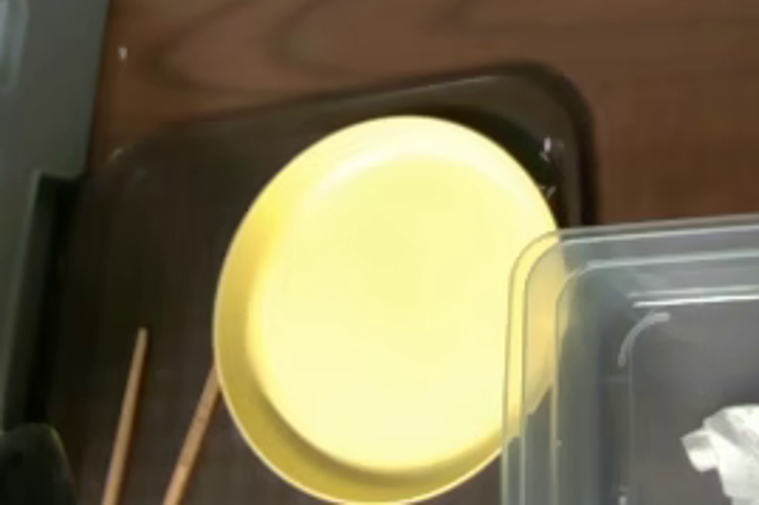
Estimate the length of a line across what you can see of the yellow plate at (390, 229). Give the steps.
Physical size ≈ 18.6 cm
Edges: (325, 497), (421, 119)
Size in pixels = √((421 - 325)² + (497 - 119)²) = 390 px
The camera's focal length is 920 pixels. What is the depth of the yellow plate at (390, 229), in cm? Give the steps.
Depth = focal length × physical size / size in pixels = 920 × 18.6 / 390 = 43.9 cm
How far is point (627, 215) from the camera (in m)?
0.431
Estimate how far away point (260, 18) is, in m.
0.544
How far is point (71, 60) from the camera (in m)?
0.557
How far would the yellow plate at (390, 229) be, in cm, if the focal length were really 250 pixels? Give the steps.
Depth = focal length × physical size / size in pixels = 250 × 18.6 / 390 = 11.9 cm
